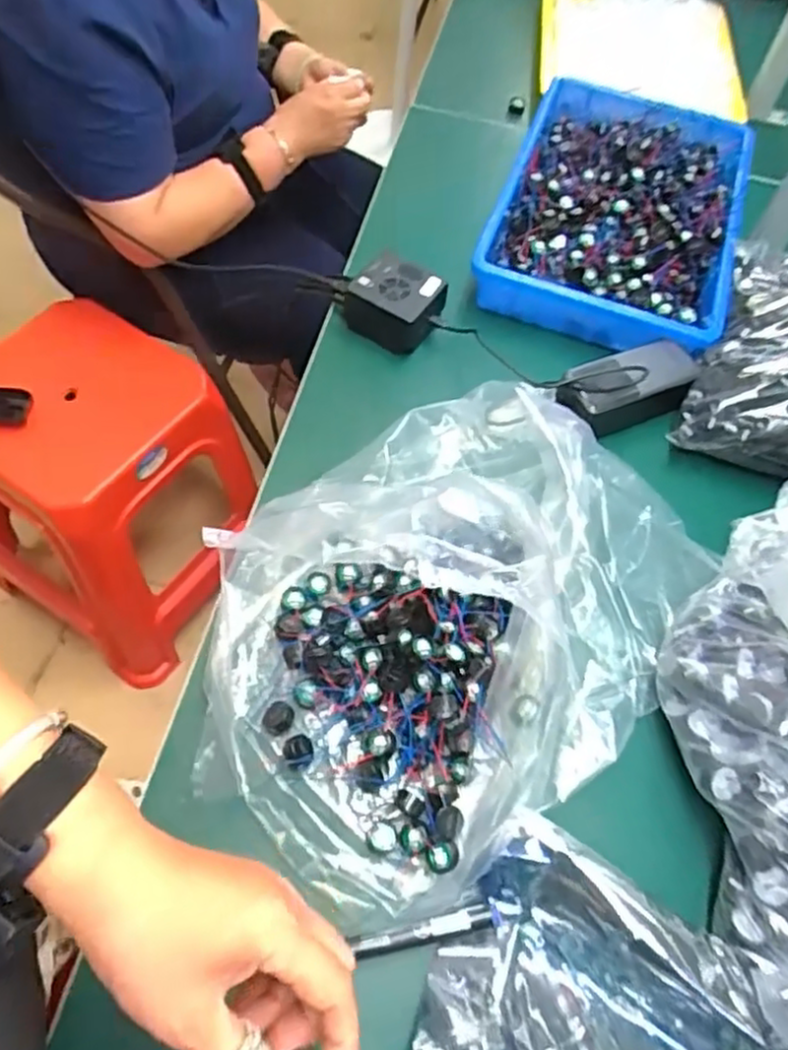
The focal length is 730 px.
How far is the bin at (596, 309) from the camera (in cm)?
80.1
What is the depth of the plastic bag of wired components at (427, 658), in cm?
54.7
